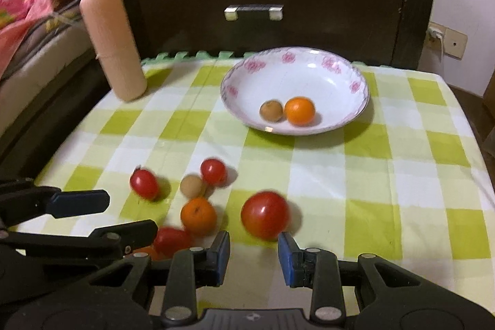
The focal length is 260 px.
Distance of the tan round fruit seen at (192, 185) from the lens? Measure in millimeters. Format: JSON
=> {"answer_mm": 237}
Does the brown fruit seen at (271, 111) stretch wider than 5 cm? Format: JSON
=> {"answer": false}
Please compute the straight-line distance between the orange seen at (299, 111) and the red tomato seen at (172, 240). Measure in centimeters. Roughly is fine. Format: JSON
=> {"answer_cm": 18}
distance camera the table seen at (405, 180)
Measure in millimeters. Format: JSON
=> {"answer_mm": 234}
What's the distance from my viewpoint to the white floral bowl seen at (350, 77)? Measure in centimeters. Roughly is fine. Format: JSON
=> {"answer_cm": 30}
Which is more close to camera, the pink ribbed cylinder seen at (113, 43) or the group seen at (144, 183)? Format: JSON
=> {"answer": "group"}
